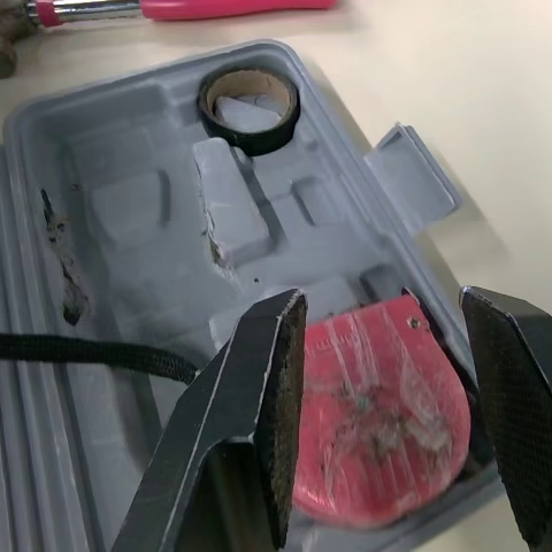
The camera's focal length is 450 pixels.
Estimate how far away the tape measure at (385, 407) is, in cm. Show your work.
Physical size ≈ 6.5 cm
Edge pixels: (376, 526), (395, 298)
Size in the image = √((395 - 376)² + (526 - 298)²) = 229 px
Depth = focal length × physical size / size in the image = 450 × 6.5 / 229 = 12.8 cm
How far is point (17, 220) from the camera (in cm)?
15.4
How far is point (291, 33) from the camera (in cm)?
22.8
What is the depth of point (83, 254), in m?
0.159
